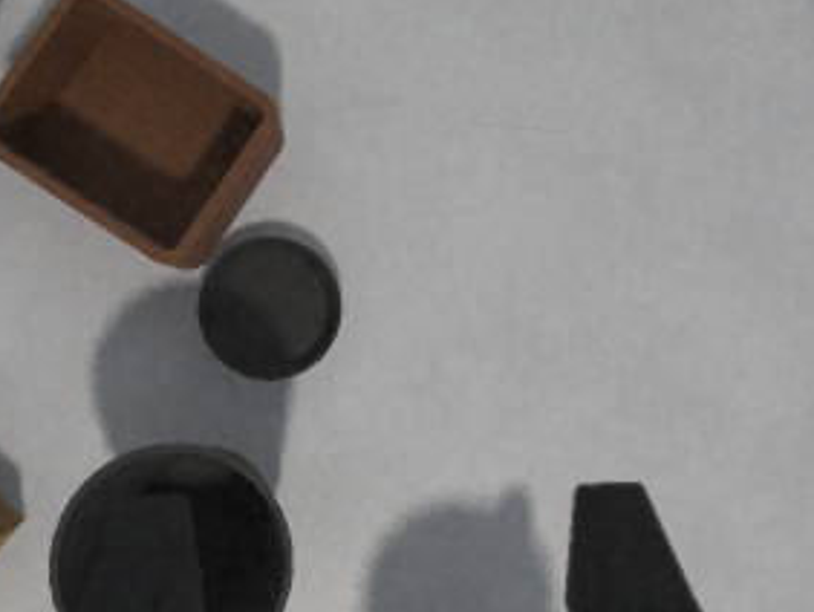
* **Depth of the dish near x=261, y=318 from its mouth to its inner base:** 0.8 centimetres
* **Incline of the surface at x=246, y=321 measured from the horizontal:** 0°
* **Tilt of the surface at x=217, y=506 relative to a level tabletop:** 0°
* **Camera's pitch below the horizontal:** 85°
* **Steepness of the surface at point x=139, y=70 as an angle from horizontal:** 1°
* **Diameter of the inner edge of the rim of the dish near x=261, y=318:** 6.1 centimetres
